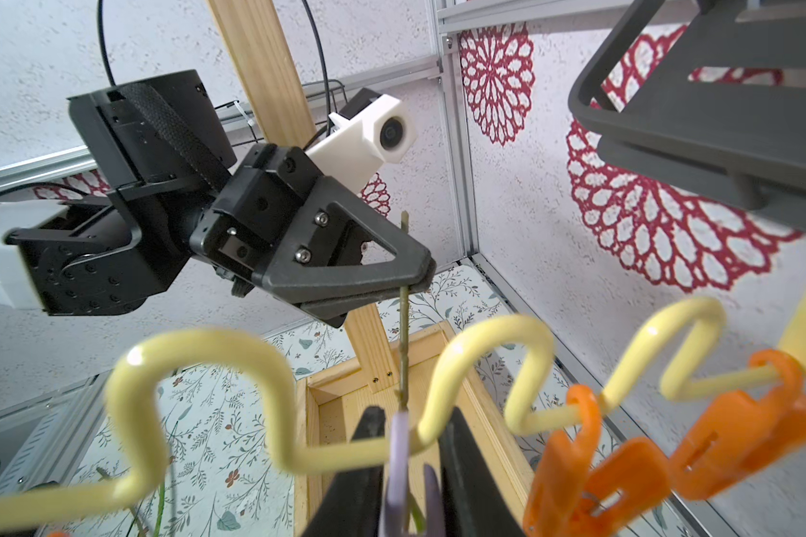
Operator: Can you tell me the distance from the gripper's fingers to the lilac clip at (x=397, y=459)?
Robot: 1.1 inches.
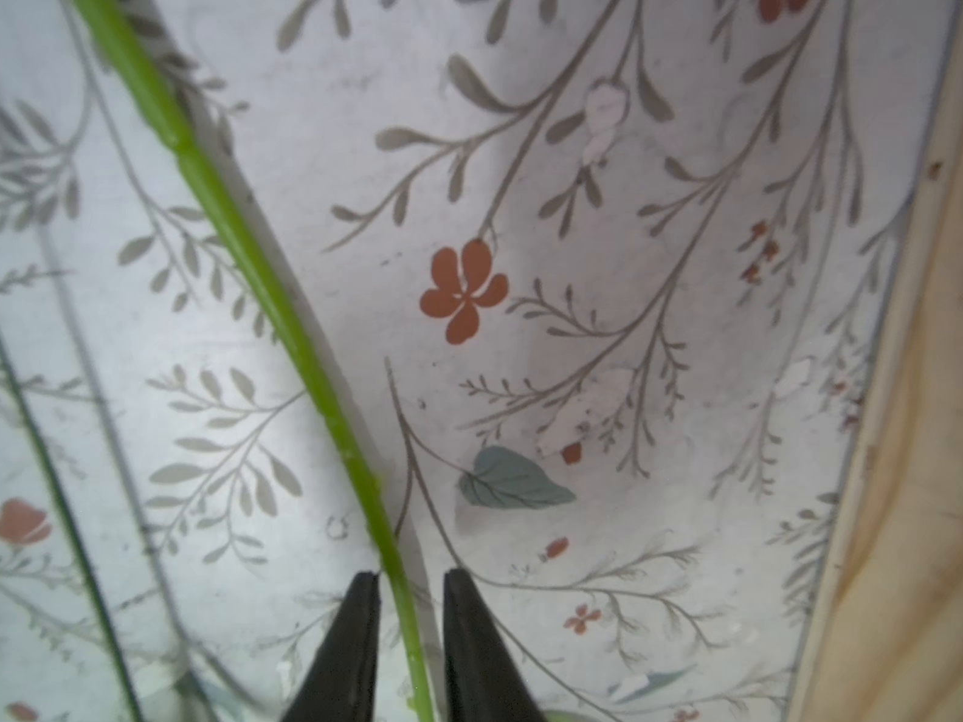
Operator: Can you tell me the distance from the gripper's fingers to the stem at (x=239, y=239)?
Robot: 3.2 inches.
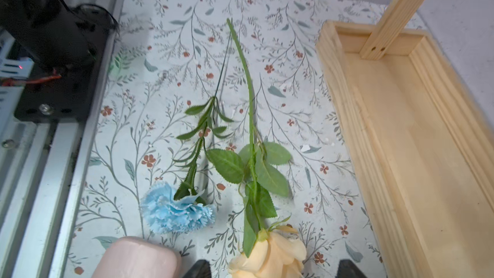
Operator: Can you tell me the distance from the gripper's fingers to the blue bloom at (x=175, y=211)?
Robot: 5.0 inches.
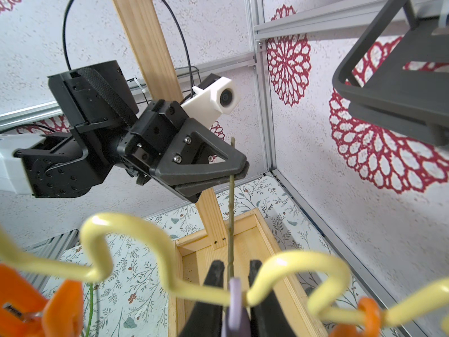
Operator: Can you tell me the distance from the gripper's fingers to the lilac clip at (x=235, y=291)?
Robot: 1.1 inches.
